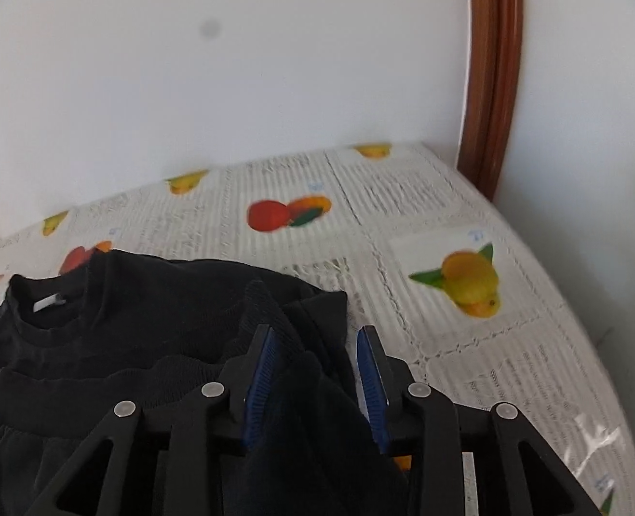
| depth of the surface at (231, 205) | 0.304 meters. |
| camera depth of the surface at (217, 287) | 0.204 meters. |
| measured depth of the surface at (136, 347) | 0.174 meters. |
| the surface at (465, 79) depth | 0.349 meters. |
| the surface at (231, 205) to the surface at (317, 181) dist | 0.100 meters. |
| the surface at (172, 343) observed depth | 0.178 meters. |
